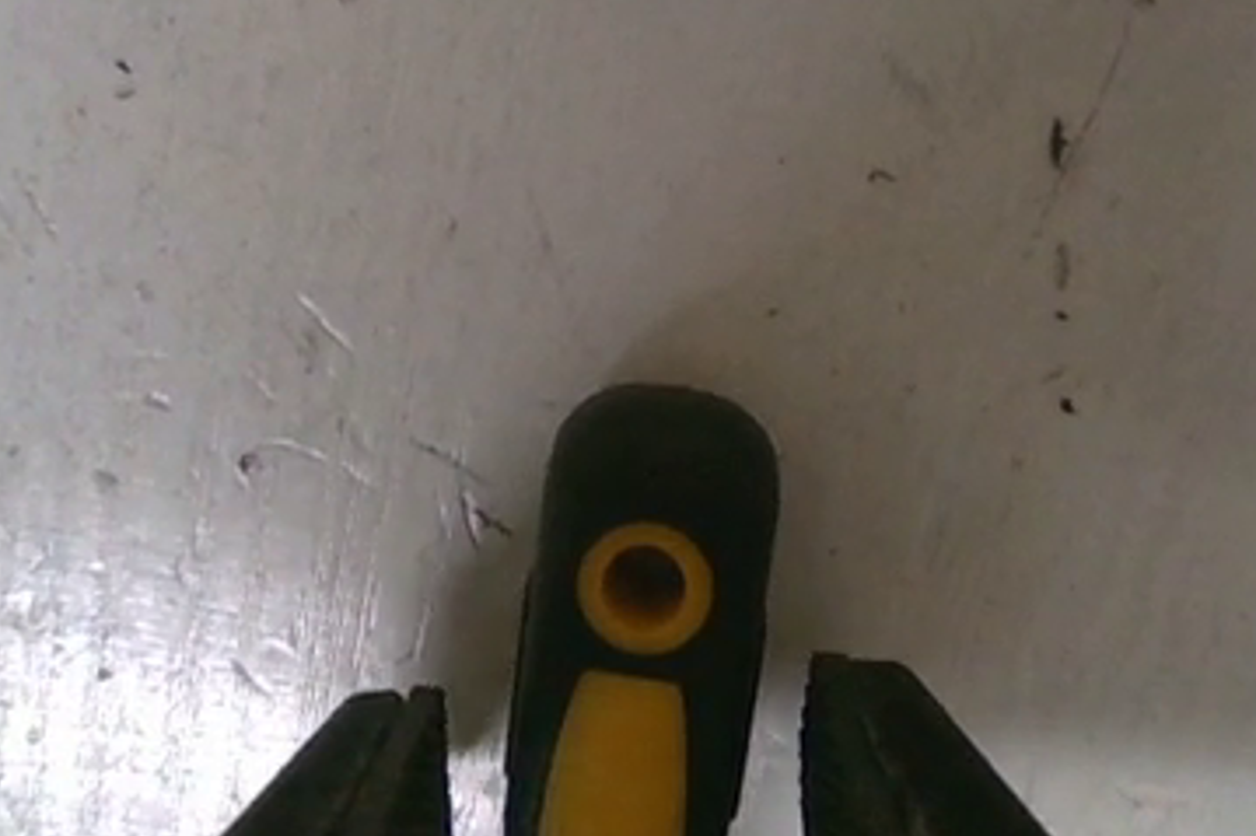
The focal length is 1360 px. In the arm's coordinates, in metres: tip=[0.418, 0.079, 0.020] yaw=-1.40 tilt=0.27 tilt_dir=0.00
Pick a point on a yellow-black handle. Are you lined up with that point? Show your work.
Yellow-black handle: pixel (645, 599)
Going straight down, the gripper lands at: (604, 739)
Gap right in the picture ≈ 0.002 m
Gap up in the picture ≈ 0.014 m
Picture right, in the arm's axes = (cos(yaw), sin(yaw)) = (cos(-1.40), sin(-1.40)) = (0.170, -0.985)
Picture up, in the arm's axes = (-sin(yaw), cos(yaw)) = (0.985, 0.170)
Move = gap right · picture right + gap up · picture up = 0.002 · (0.170, -0.985) + 0.014 · (0.985, 0.170) = (0.014, 0.000) m
Goal = tip + move = (0.418, 0.079) + (0.014, 0.000) = (0.432, 0.079) m
Distance to move = √(0.014² + 0.000²) = 0.014 m
Lined up (within 0.02 m)? 0.014 < 0.02, so yes
